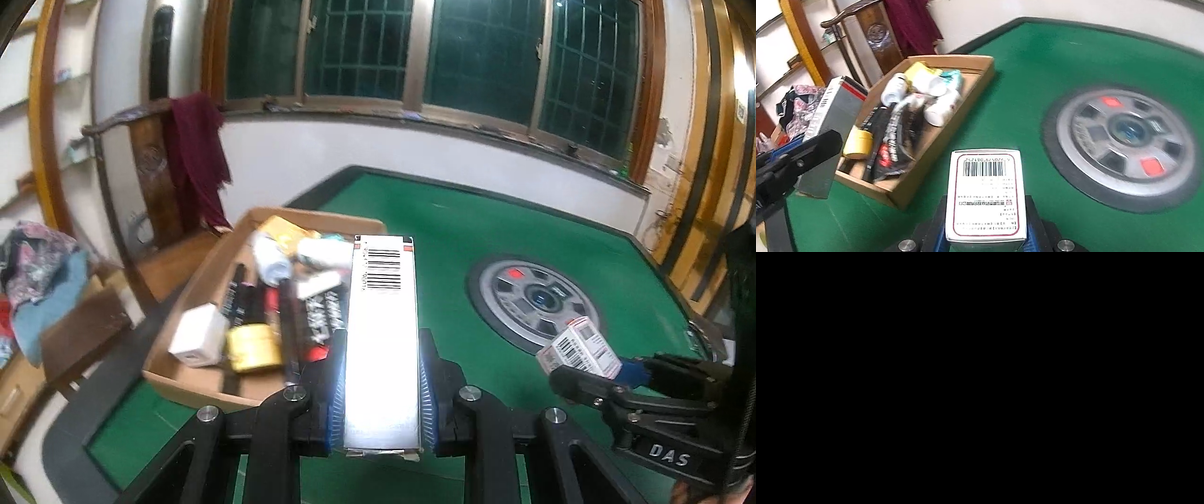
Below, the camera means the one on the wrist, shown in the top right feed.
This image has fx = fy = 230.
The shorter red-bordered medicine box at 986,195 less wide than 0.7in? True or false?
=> False.
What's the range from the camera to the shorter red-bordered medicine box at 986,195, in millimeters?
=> 99mm.
